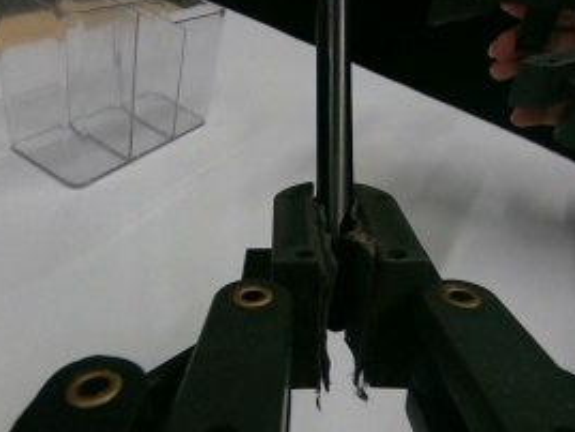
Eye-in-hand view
### Point to the organiser. Write not visible for anything that's not in the picture.
x=101, y=71

### At which pixel can you see the rod, and how far away, in cm? Write not visible for anything that's not in the picture.
x=332, y=80, 10.0 centimetres

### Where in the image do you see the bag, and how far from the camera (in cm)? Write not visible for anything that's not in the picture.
not visible

